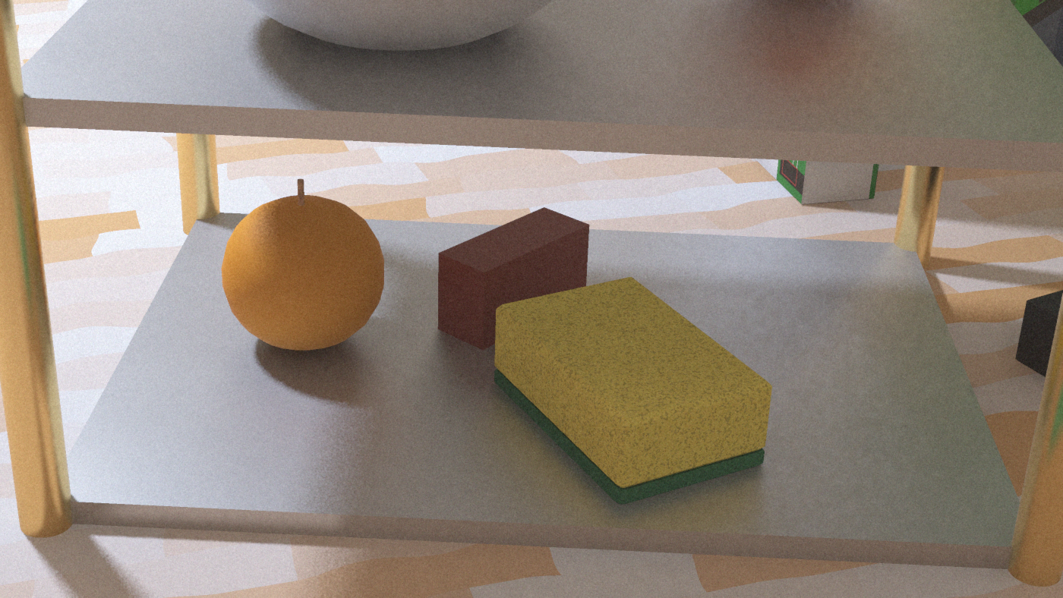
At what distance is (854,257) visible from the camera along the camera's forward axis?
2.384 ft

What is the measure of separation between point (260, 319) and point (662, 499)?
0.558ft

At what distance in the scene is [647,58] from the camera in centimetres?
52.2

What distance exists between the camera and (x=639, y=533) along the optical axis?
0.534m

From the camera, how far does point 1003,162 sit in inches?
18.47

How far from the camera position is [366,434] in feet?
1.901

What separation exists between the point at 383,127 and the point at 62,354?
0.235 meters

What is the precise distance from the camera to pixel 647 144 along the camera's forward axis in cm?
47.1

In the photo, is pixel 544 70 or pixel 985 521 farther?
pixel 985 521

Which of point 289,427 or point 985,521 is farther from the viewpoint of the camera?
point 289,427

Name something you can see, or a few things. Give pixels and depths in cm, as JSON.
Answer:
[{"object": "sponge", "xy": [631, 388], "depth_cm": 54.8}]

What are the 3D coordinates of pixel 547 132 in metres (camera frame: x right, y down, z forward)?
(0.005, -0.049, 0.470)

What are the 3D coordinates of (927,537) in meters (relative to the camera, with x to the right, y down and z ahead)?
(0.132, 0.079, 0.534)

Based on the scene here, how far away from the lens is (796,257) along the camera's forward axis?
28.53 inches

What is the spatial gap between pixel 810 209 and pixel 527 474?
295 mm

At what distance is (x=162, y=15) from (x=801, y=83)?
8.51 inches

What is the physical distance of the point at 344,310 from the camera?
608 millimetres
